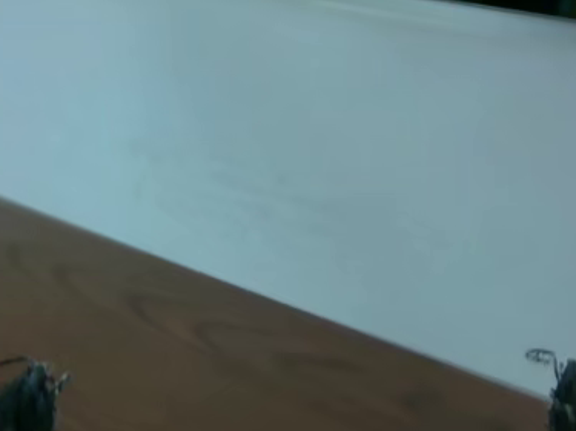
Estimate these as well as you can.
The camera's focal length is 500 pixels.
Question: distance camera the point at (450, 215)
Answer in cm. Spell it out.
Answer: Fifty-one centimetres

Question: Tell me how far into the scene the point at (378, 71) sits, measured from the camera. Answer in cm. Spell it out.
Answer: Fifty centimetres

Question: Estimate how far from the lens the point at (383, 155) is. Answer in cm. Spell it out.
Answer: Fifty-two centimetres

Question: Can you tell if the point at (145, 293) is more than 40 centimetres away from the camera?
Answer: Yes

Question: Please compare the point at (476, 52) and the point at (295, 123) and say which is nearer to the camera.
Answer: The point at (476, 52)

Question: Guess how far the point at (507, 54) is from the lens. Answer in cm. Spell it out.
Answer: Forty-six centimetres

